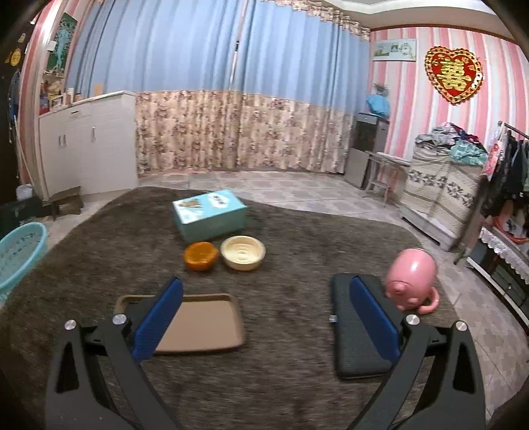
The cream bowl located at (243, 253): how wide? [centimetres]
6.5 cm

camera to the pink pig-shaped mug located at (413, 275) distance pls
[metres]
0.213 m

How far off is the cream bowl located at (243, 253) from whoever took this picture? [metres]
0.296 m

